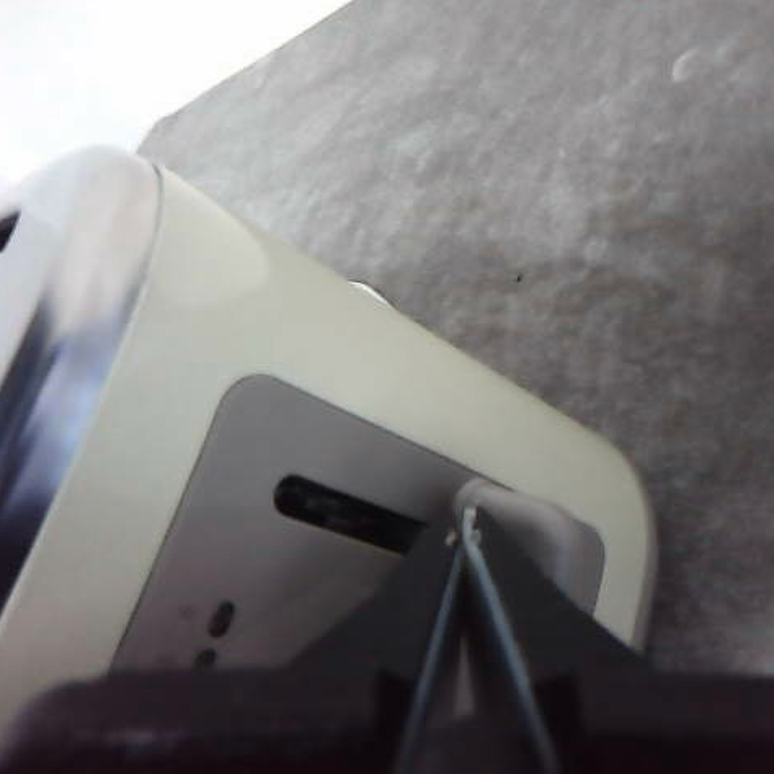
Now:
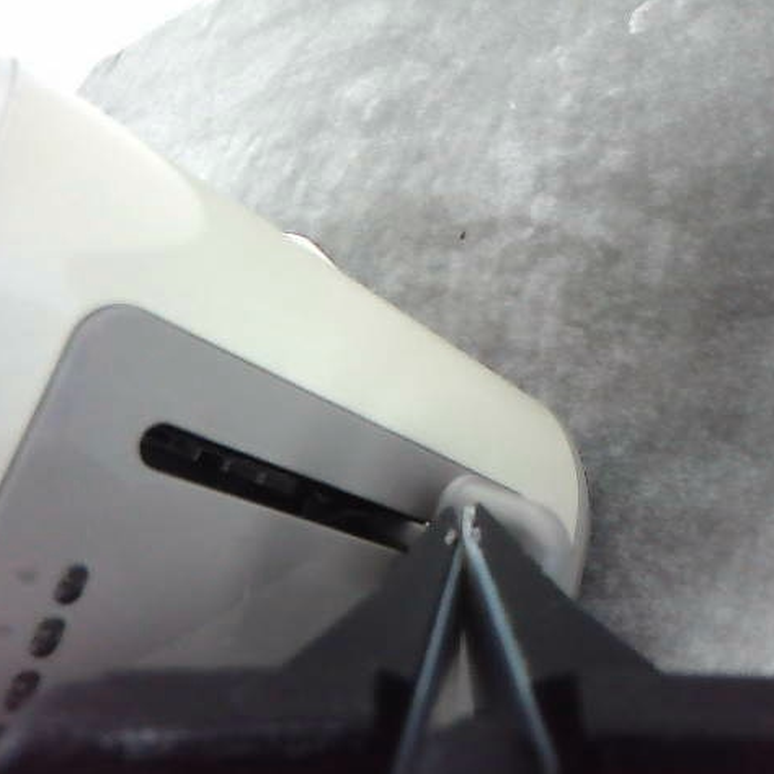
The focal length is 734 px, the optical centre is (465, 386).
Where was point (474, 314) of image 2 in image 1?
[534, 354]
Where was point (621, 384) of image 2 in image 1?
[681, 418]
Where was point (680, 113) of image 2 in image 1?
[726, 157]
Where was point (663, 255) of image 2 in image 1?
[717, 293]
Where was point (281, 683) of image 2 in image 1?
on the gripper
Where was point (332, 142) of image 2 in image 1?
[388, 193]
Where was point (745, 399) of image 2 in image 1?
out of view
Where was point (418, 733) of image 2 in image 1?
on the gripper
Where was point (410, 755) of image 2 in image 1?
on the gripper
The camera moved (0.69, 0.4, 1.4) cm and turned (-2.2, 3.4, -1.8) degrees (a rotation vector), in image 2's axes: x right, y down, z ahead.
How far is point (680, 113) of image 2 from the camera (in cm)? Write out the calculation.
Same point in image 1: (726, 157)
Lens distortion: small
With the camera's turn undone = (726, 157) rotated by (2.2, -3.4, 1.8) degrees = (688, 138)
Disparity in y = 138 - 113 = 25 px
Pixels from centre = 138 - 386 = -248 px
Depth = (focal length · move down - pixels from centre · move ahead) / disparity = (734 · 0.4 - (-248) · 1.4) / 25 = (293.6 - (-347.2)) / 25 = 640.8 / 25 = 25.6 cm
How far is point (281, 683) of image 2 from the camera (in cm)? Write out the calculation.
Same point in image 1: it moves with the camera, so can't triangulate
Depth ≈ 5.7 cm
